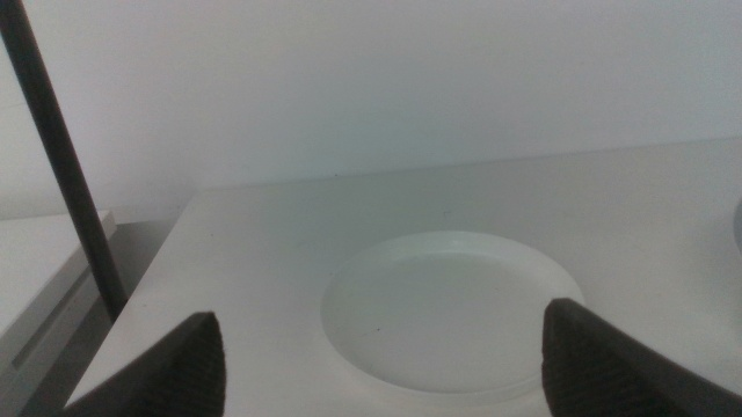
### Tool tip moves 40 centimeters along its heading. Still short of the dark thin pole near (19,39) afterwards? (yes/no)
no

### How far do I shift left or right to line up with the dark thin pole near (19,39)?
Close to 241 millimeters to the left.

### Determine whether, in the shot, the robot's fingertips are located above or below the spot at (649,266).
In the shot, the robot's fingertips are below the spot at (649,266).

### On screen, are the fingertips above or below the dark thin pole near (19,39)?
The fingertips appear below the dark thin pole near (19,39) in the frame.

